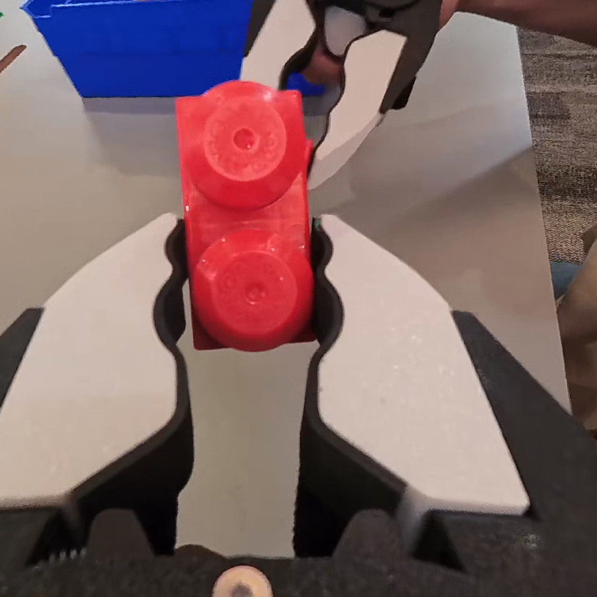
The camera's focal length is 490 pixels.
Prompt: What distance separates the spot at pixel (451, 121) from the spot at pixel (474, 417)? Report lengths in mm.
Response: 396 mm

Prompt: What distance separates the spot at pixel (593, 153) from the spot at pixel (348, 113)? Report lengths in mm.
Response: 1437 mm

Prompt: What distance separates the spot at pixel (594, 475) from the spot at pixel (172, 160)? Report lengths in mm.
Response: 411 mm

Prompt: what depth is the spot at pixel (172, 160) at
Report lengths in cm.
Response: 42.2 cm

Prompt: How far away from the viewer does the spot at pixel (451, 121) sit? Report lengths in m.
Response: 0.419 m

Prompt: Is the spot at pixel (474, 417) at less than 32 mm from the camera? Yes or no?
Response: no

